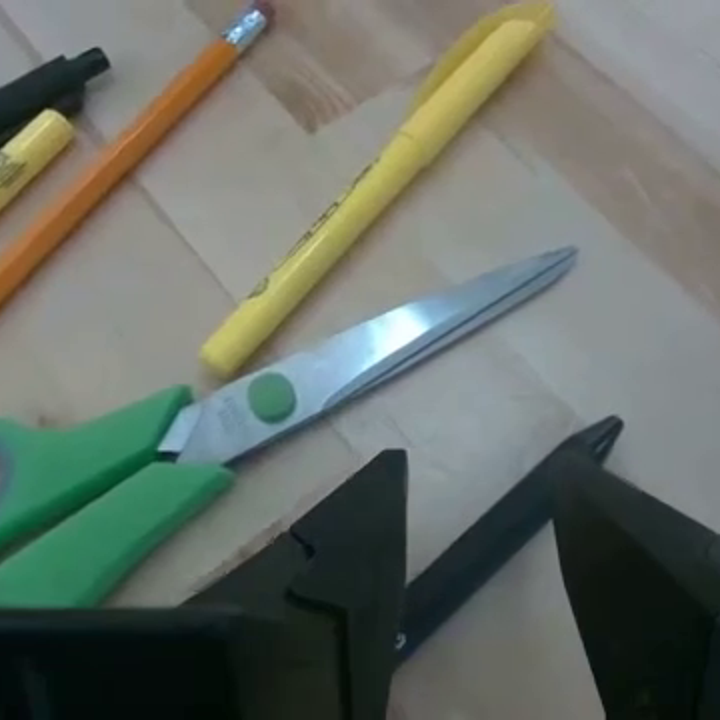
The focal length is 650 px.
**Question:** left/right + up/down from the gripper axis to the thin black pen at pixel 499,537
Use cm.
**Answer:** right 0.6 centimeters; down 2.5 centimeters

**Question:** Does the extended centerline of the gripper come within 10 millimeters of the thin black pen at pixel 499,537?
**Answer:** no

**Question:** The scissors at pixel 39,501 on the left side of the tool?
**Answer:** yes

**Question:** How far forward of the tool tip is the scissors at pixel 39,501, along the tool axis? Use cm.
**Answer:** roughly 1.5 centimeters

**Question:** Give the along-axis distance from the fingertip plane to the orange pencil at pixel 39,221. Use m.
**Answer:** roughly 0.066 meters

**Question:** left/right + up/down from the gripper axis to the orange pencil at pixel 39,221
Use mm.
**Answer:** left 104 millimeters; up 33 millimeters

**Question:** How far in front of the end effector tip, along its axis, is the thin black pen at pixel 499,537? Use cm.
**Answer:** roughly 1.8 centimeters

